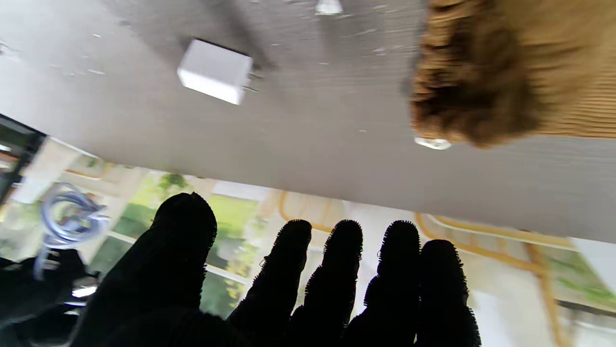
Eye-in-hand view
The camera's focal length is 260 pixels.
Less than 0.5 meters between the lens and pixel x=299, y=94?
Yes
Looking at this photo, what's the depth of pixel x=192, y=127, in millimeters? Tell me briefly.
Measured from the camera, pixel x=192, y=127 is 414 millimeters away.
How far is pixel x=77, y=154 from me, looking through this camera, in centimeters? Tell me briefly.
The distance from the camera to pixel x=77, y=154 is 93.1 centimeters.
